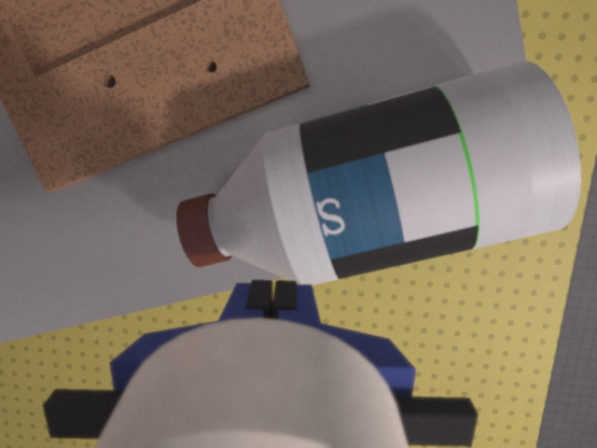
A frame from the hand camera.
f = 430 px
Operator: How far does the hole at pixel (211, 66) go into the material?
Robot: 0.8 cm
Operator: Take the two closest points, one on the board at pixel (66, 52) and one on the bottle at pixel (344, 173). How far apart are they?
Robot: 2.0 cm
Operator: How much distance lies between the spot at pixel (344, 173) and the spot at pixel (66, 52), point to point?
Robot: 15.4 cm
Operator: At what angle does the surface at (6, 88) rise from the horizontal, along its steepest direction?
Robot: 0 degrees
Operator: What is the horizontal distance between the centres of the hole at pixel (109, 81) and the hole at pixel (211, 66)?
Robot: 4.9 cm
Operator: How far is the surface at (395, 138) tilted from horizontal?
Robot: 35 degrees
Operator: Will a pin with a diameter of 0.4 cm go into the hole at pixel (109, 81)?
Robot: Yes
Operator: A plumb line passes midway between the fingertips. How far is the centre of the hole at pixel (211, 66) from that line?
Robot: 9.2 cm
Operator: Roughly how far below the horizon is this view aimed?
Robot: 77 degrees
